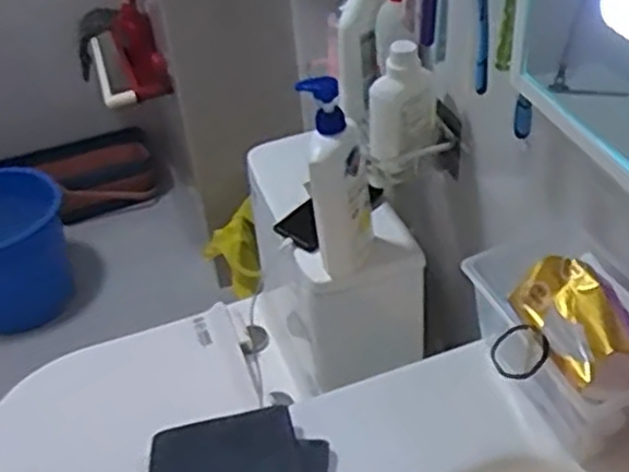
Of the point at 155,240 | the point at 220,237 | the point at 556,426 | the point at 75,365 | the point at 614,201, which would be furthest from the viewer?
the point at 155,240

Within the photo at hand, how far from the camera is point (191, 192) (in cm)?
232.5

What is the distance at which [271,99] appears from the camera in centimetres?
217.8

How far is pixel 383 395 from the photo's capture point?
819 mm

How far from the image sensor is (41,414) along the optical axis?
1376 mm

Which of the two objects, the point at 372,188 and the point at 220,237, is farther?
the point at 220,237

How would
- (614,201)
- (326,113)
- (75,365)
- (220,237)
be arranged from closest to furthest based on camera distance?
1. (614,201)
2. (326,113)
3. (75,365)
4. (220,237)

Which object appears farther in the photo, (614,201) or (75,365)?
(75,365)

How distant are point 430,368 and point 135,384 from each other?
73.3 centimetres

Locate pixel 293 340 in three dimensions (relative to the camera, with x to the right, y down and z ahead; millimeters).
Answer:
(-33, 182, 1426)

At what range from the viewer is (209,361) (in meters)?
1.43

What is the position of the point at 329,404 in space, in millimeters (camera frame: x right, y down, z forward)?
(17, 171, 826)

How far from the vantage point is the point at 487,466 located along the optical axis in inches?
30.17

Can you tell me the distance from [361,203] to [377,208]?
0.15 m

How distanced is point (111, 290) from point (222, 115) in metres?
0.58

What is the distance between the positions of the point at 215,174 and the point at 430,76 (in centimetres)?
127.8

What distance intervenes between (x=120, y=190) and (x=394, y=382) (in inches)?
65.17

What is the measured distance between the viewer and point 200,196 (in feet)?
7.60

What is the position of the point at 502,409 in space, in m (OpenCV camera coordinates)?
(0.182, 0.167, 0.771)

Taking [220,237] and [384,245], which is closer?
[384,245]

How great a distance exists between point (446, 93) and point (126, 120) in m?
1.46

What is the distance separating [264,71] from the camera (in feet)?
7.03

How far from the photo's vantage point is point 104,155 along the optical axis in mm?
2344
